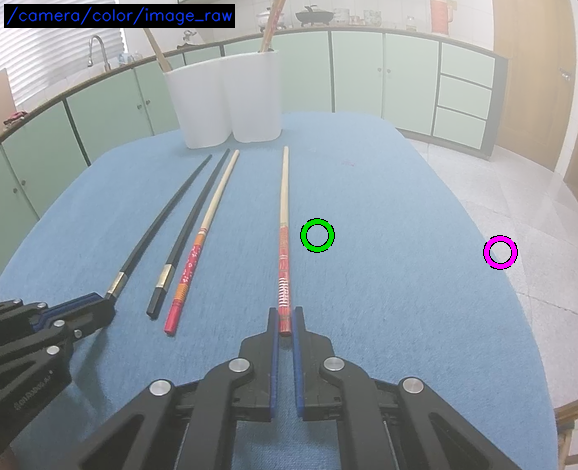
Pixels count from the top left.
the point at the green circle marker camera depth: 185mm
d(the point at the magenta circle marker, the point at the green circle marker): 1031mm
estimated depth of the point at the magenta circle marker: 777mm
